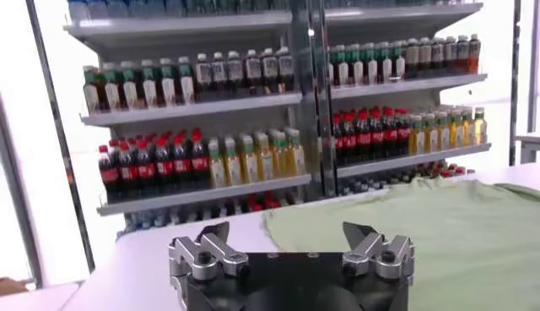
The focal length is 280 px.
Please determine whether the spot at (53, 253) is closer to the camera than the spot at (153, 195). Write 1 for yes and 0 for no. 0
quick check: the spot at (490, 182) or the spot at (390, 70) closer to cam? the spot at (490, 182)
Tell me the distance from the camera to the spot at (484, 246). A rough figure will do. about 0.4 m
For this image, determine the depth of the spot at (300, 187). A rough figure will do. about 1.4 m
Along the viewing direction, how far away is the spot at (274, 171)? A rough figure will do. about 1.2 m
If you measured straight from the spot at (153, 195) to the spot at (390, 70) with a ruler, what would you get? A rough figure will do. about 1.2 m
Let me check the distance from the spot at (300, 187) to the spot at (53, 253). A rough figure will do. about 1.6 m
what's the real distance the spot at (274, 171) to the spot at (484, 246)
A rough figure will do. about 0.9 m
